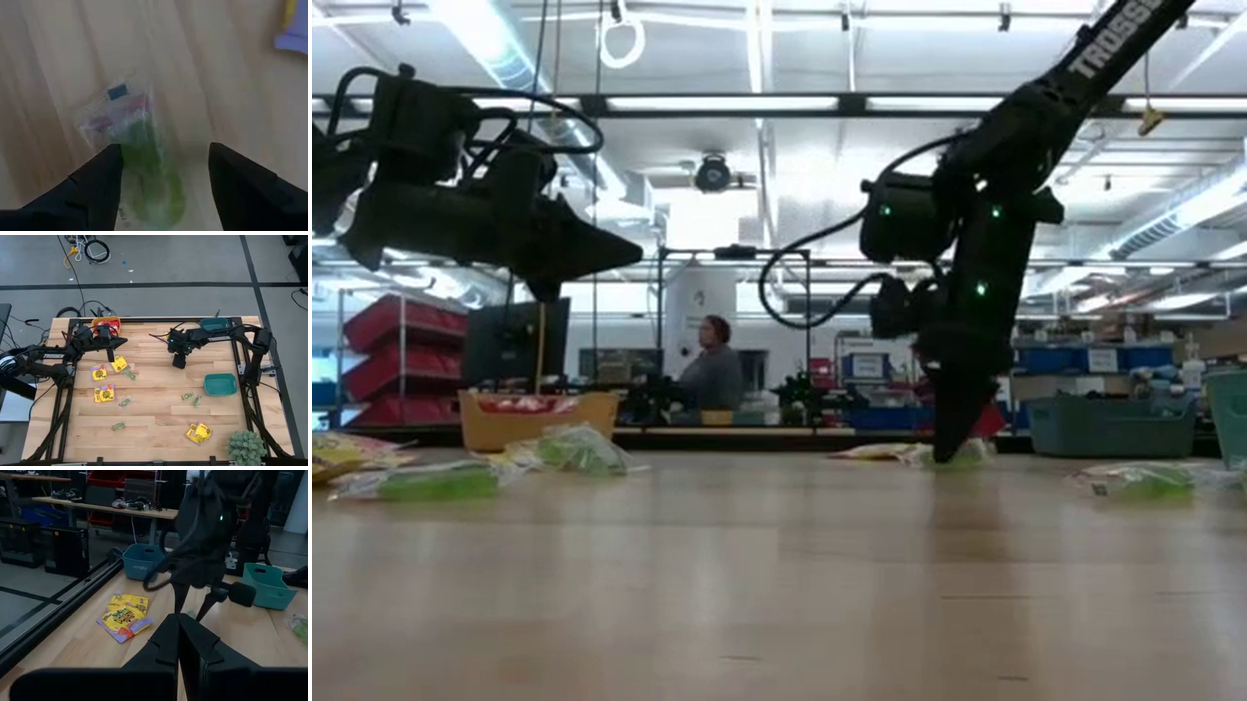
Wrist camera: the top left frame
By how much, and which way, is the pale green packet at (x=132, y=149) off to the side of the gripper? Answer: 1 cm left
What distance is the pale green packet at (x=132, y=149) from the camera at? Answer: 11 cm
